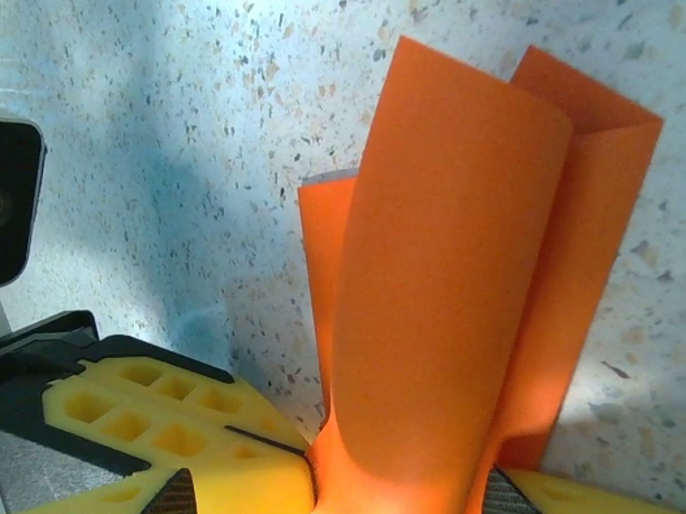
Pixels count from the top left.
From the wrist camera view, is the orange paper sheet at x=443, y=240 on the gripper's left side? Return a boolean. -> false
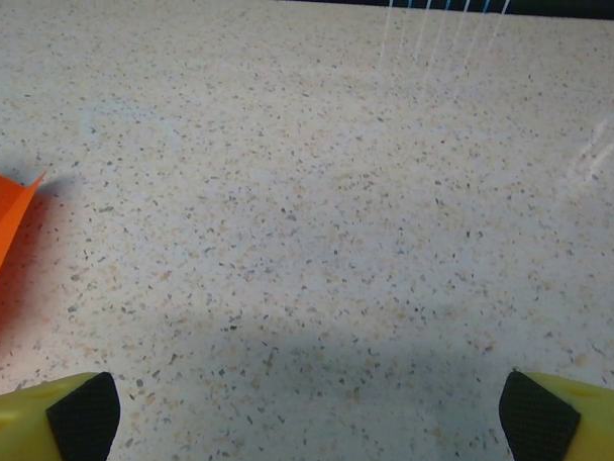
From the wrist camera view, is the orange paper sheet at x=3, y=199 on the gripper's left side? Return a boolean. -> true
